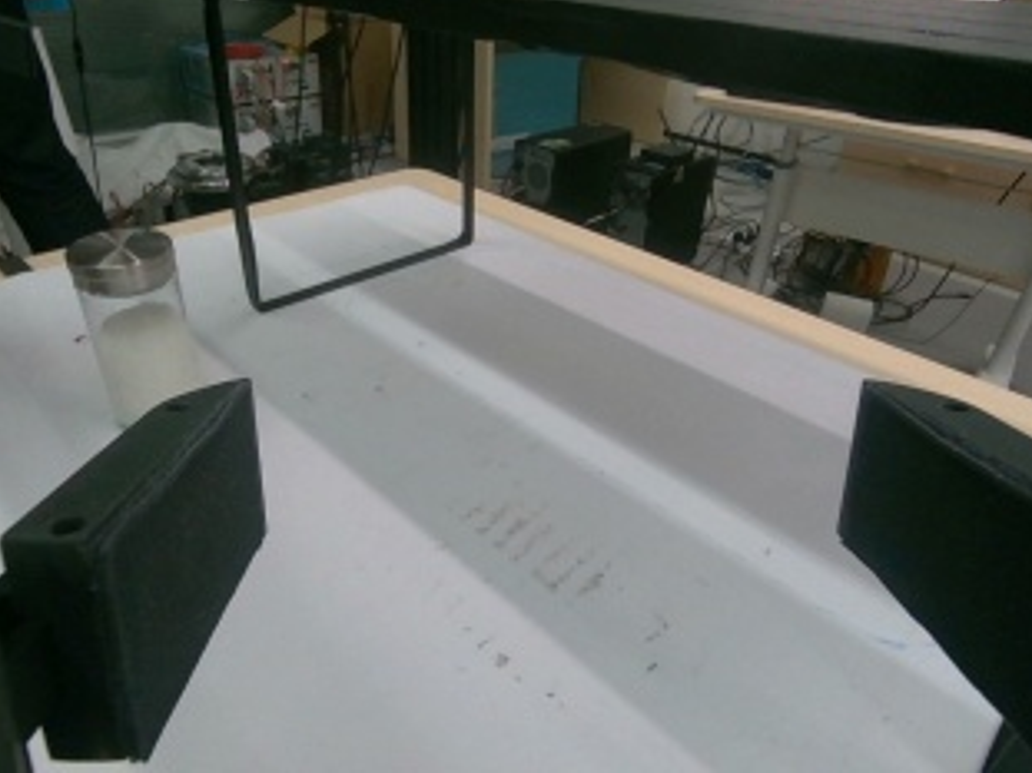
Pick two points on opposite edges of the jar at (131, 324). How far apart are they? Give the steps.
True size ≈ 4.2 cm
Edges: (88, 337), (183, 310)
Size in the image = √((183 - 88)² + (337 - 310)²) = 99 px
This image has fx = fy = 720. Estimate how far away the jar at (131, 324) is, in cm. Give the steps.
Distance from the camera = focal length · true size / size in the image = 720 · 4.2 / 99 = 30.5 cm
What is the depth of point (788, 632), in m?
0.267
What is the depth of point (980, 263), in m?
1.635
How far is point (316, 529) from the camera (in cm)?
30.2
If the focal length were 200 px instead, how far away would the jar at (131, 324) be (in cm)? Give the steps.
Distance from the camera = focal length · true size / size in the image = 200 · 4.2 / 99 = 8.5 cm
